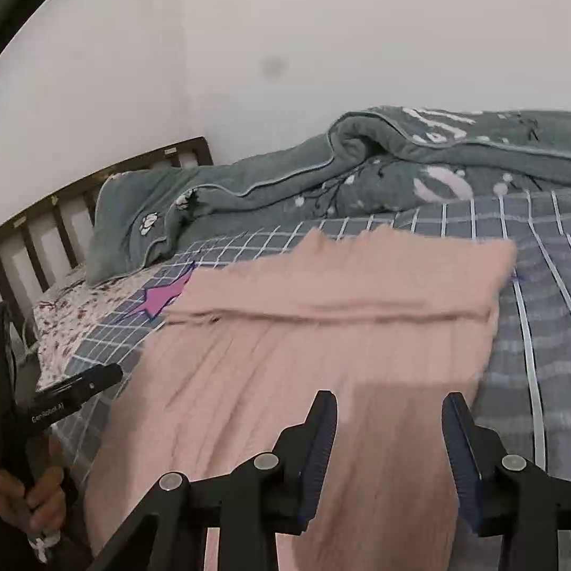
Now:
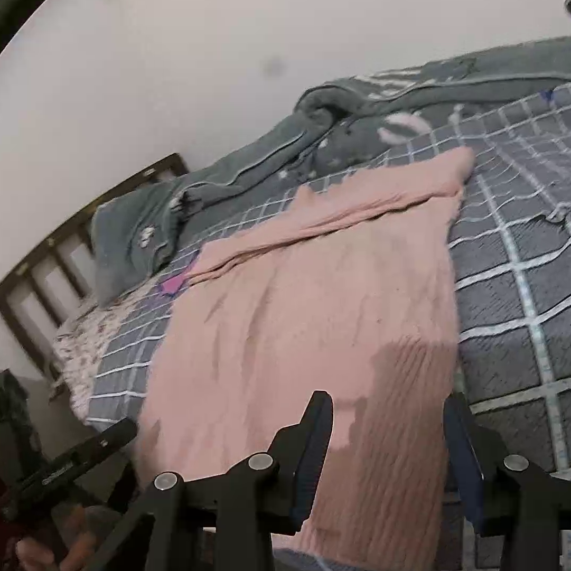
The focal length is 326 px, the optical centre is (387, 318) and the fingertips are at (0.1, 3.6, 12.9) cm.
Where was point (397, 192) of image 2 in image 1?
[419, 294]
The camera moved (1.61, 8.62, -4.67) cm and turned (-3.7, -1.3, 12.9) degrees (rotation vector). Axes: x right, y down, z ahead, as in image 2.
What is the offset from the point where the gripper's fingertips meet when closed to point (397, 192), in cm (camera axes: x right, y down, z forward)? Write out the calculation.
Same point in image 1: (419, 294)
Lens distortion: too large to triangulate
Estimated depth ≈ 31.9 cm
Right of the camera ≈ 1.0 cm
Down from the camera ≈ -13.0 cm
Offset = (right, down, depth) - fingertips = (1.0, -13.0, 31.9) - (0.1, 3.6, 12.9) = (0.9, -16.6, 19.0) cm
Between the fingers? no
